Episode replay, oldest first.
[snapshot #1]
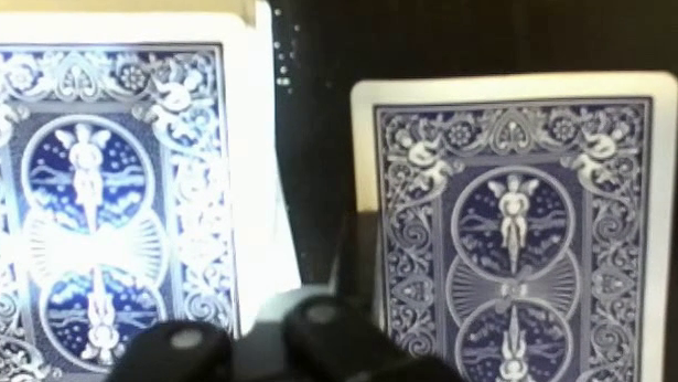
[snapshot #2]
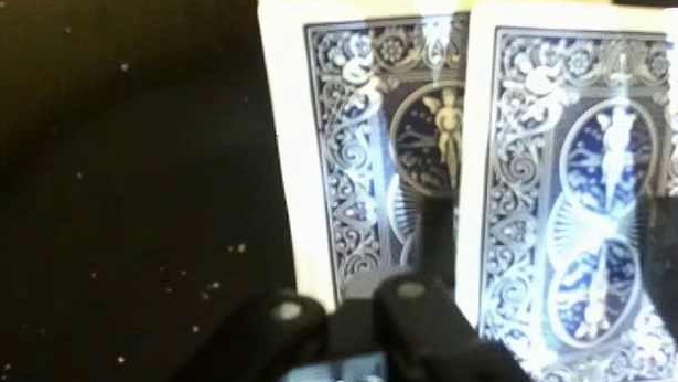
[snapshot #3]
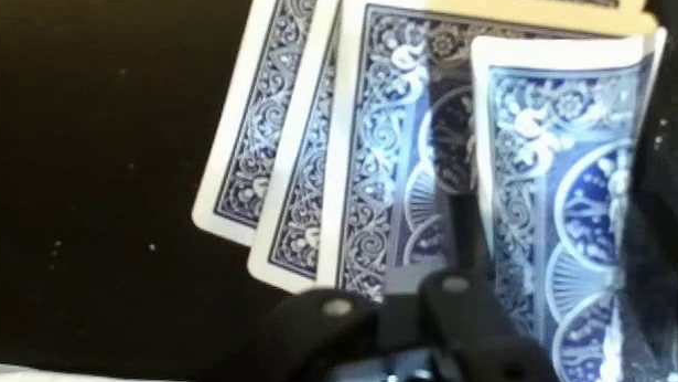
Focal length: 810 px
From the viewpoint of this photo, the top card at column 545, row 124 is 0.159 metres away.
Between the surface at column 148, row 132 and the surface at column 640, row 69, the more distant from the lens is the surface at column 148, row 132.
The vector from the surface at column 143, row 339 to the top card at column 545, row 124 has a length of 0.119 metres.
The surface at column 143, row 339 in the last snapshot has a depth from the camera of 0.216 metres.
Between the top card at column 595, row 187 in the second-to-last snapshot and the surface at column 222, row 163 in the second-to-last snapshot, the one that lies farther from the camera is the surface at column 222, row 163 in the second-to-last snapshot.
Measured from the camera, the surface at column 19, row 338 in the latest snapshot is 0.225 metres away.
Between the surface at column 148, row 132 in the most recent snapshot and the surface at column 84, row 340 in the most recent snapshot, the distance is 0.061 metres.
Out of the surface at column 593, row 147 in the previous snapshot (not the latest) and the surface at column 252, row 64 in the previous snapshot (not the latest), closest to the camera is the surface at column 593, row 147 in the previous snapshot (not the latest).
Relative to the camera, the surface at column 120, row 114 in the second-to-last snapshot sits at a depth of 0.173 metres.
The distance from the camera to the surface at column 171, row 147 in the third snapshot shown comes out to 0.197 metres.
